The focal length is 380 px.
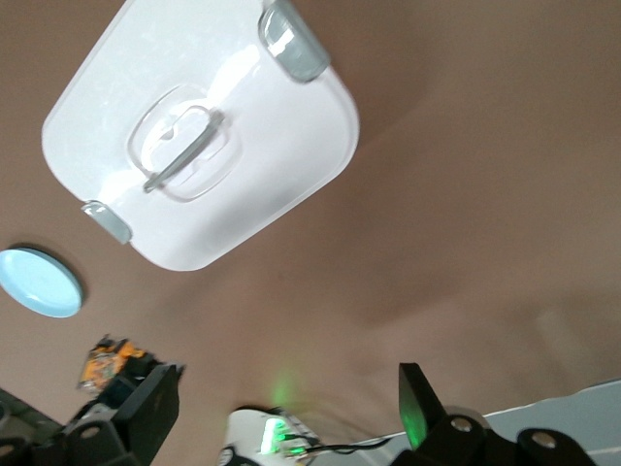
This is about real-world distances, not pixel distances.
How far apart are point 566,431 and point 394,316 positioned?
1.524ft

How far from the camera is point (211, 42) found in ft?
1.079

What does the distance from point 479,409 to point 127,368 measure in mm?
707

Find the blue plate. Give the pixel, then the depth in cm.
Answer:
(39, 282), 80.2 cm

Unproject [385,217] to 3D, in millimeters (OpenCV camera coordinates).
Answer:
(111, -25, 573)

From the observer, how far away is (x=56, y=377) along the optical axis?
1027mm

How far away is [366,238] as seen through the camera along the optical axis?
1.963ft

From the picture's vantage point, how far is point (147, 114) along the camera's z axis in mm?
380

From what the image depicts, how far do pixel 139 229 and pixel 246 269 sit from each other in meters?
0.247

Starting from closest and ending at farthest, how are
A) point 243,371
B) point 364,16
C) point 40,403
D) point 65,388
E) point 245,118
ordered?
point 245,118, point 364,16, point 243,371, point 65,388, point 40,403

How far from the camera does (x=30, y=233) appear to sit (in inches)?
28.75

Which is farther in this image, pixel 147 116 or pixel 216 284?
pixel 216 284

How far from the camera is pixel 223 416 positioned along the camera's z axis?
3.221 ft

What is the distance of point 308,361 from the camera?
0.793 meters

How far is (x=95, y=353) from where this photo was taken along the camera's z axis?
41.9cm

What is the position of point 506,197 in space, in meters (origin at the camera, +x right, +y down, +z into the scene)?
(0.270, -0.052, 0.521)

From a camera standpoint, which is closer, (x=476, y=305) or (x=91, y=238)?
(x=476, y=305)

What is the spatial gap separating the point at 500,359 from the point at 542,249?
0.824ft
